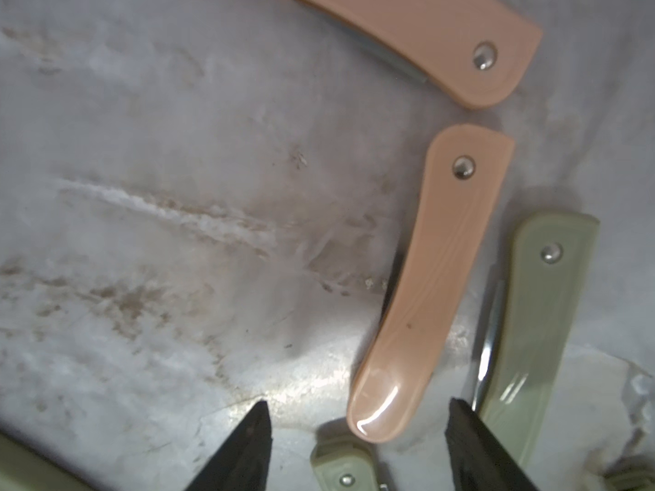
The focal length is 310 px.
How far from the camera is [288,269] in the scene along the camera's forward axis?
0.335 ft

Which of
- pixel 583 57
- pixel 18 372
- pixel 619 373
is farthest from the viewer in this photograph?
pixel 18 372

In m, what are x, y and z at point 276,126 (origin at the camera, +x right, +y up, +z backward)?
(-0.014, 0.032, -0.091)

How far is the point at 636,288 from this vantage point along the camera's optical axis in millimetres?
87

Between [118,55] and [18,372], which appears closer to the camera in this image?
[118,55]

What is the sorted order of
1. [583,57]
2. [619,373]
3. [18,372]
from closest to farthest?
[583,57] < [619,373] < [18,372]

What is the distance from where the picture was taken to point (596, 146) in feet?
0.259

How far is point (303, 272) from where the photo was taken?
102mm

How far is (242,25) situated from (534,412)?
139mm

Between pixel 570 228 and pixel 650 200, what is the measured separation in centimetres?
2.7

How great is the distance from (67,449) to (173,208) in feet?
0.357

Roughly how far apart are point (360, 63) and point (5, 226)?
123mm

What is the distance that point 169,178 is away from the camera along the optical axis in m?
0.100

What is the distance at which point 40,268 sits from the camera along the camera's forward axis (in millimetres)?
115

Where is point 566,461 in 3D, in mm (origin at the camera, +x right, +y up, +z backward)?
(91, -76, -108)

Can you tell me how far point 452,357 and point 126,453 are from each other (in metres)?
0.132

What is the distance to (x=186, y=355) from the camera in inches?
4.59

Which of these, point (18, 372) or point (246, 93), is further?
point (18, 372)

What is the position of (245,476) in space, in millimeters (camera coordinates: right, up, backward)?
(-19, -52, -77)

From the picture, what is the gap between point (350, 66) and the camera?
0.084 meters

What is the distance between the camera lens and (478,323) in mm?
98

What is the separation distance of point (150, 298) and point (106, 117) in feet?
0.176

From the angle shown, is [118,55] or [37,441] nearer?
[118,55]
